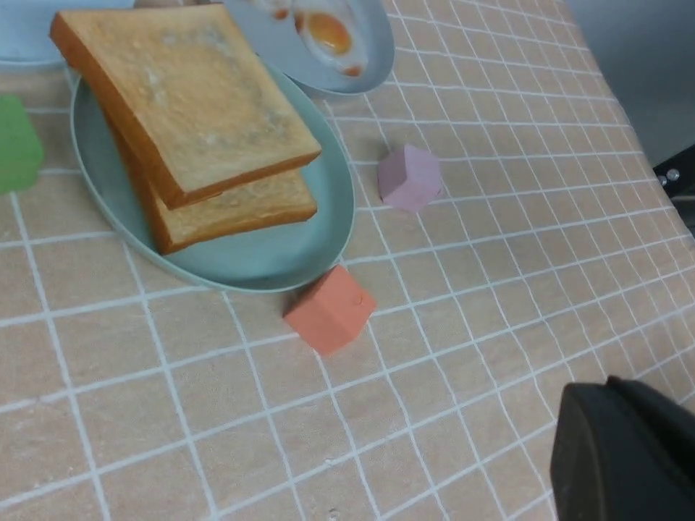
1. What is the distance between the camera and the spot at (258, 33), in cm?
53.9 cm.
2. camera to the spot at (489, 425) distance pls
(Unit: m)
0.497 m.
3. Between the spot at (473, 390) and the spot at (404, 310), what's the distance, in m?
0.082 m.
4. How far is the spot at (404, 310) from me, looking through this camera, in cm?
50.0 cm.
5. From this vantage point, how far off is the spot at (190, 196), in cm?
35.8 cm.
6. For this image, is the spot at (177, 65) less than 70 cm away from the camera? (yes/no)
Yes.
